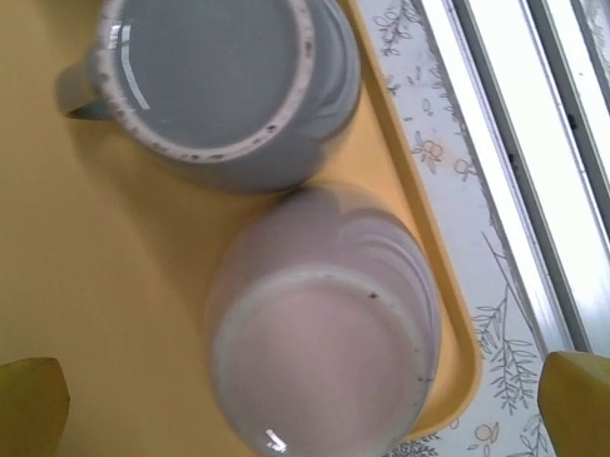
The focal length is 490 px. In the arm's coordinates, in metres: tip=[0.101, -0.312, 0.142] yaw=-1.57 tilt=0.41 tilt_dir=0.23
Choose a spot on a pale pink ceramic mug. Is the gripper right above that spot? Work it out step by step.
Pale pink ceramic mug: pixel (320, 362)
Going straight down, the gripper lands at: (310, 339)
Offset right in the picture ≈ 0.003 m
Offset up in the picture ≈ -0.006 m
Picture right, in the arm's axes = (cos(yaw), sin(yaw)) = (cos(-1.57), sin(-1.57)) = (0.001, -1.000)
Picture up, in the arm's axes = (-sin(yaw), cos(yaw)) = (1.000, 0.001)
Move = offset right × picture right + offset up × picture up = 0.003 × (0.001, -1.000) + (-0.006) × (1.000, 0.001) = (-0.006, -0.003) m
Goal = tip + move = (0.101, -0.312) + (-0.006, -0.003) = (0.095, -0.315) m
Length of the move = √((-0.006)² + (-0.003)²) = 0.007 m
Lined up (within 0.02 m)? 0.007 < 0.02, so yes
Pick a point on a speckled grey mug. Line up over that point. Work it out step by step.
Speckled grey mug: pixel (213, 49)
Going straight down, the gripper lands at: (310, 339)
Offset right in the picture ≈ -0.022 m
Offset up in the picture ≈ 0.069 m
Picture right, in the arm's axes = (cos(yaw), sin(yaw)) = (cos(-1.57), sin(-1.57)) = (0.001, -1.000)
Picture up, in the arm's axes = (-sin(yaw), cos(yaw)) = (1.000, 0.001)
Move = offset right × picture right + offset up × picture up = -0.022 × (0.001, -1.000) + 0.069 × (1.000, 0.001) = (0.069, 0.022) m
Goal = tip + move = (0.101, -0.312) + (0.069, 0.022) = (0.170, -0.290) m
Length of the move = √(0.069² + 0.022²) = 0.072 m
Lined up before moving (within 0.02 m)? 0.072 ≥ 0.02, so no
